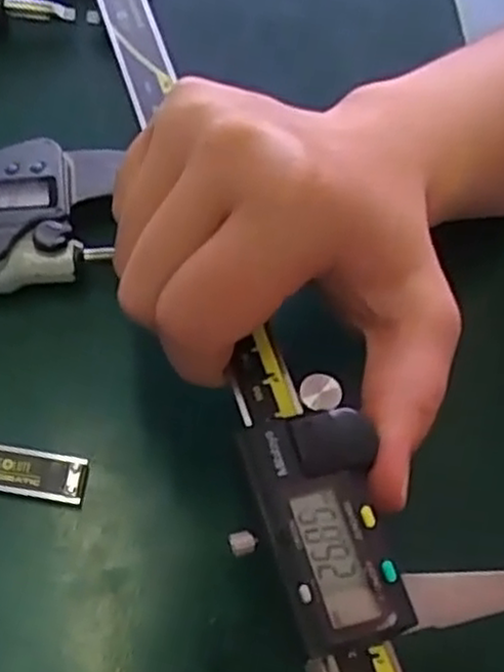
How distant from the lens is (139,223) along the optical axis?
8.19 inches

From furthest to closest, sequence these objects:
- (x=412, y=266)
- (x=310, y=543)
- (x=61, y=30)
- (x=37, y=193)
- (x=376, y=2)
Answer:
(x=376, y=2) > (x=61, y=30) > (x=37, y=193) > (x=412, y=266) > (x=310, y=543)

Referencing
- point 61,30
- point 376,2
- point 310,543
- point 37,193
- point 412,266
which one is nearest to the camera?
point 310,543

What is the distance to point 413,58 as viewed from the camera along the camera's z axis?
1.390ft

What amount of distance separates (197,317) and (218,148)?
3.9 cm

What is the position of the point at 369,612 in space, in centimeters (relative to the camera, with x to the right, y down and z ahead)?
(2.8, 6.5, 17.0)

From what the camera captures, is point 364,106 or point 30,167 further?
point 30,167

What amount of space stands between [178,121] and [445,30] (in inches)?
9.81

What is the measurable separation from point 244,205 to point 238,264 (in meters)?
0.013

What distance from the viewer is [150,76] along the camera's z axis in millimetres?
251

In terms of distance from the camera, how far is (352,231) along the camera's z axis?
7.60 inches

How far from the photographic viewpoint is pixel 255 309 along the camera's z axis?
0.616 ft

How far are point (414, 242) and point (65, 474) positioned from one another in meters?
0.130

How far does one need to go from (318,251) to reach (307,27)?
0.817 ft

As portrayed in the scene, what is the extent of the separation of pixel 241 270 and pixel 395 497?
6.8cm

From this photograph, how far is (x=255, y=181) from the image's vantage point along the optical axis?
7.25 inches

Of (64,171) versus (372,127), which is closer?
(372,127)

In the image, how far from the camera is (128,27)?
263 mm

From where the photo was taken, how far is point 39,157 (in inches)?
11.24

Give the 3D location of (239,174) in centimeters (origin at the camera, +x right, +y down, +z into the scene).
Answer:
(-0.4, -3.6, 18.5)

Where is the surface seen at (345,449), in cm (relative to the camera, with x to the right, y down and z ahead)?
(2.3, 2.9, 18.8)

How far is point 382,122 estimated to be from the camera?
0.793 feet
